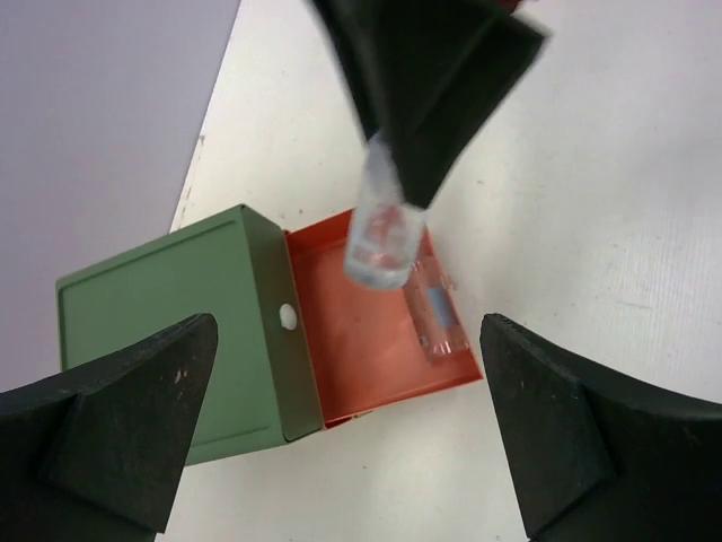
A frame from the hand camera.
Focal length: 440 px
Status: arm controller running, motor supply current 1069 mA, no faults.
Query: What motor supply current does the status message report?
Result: The reported motor supply current is 1069 mA.
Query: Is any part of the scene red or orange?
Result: Yes, the inside of the drawer is reddish-orange.
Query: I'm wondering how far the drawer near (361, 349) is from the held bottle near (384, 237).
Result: approximately 25.9 cm
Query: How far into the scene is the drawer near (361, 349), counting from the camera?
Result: approximately 44.9 cm
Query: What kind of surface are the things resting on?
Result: A plain white surface.
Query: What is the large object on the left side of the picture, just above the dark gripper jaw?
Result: It is a green box-shaped cabinet with a small white knob.
